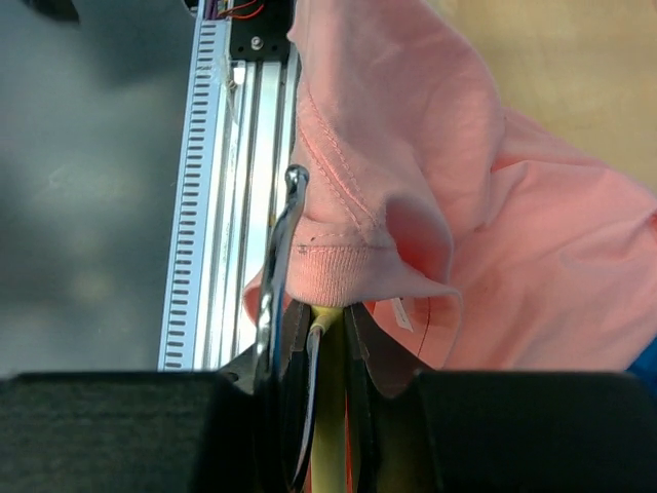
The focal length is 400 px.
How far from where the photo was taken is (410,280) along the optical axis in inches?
6.14

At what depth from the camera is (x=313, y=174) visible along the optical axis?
13.0cm

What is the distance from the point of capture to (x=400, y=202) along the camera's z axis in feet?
0.462

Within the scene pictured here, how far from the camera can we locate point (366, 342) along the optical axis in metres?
0.096

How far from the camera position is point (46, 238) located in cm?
46.7

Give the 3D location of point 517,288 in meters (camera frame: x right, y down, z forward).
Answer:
(0.131, 0.026, 0.284)

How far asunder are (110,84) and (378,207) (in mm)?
496

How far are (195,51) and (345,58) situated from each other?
1.315 feet

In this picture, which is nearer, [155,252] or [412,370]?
[412,370]

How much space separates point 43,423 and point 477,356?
0.286 meters

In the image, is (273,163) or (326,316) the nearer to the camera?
(326,316)

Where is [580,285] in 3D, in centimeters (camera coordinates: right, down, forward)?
(16.7, 2.3, 26.8)

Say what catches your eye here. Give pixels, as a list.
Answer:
- yellow hanger (326, 412)
- metal hook (279, 258)

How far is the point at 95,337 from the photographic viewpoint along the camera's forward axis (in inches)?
17.40

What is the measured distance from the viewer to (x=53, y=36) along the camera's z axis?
507 mm

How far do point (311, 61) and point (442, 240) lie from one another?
0.318 feet

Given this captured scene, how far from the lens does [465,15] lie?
0.434 meters

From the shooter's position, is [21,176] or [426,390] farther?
[21,176]
